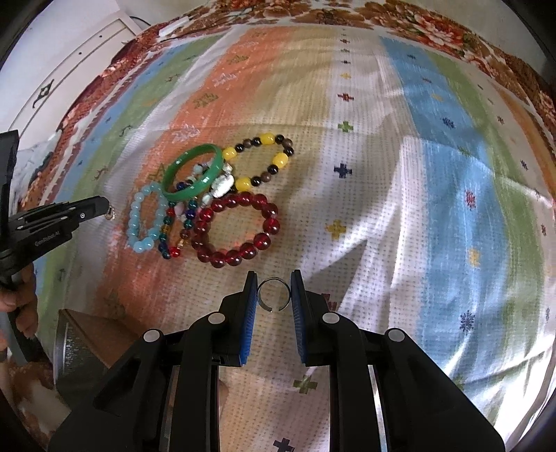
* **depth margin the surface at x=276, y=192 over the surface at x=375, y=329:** 5.3 cm
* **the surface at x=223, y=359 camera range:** 6.2 cm
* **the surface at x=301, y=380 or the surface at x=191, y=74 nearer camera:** the surface at x=301, y=380
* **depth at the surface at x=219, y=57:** 31.1 cm
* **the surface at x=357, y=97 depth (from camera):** 21.1 cm
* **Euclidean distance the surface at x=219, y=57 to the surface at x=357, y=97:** 29.4 cm
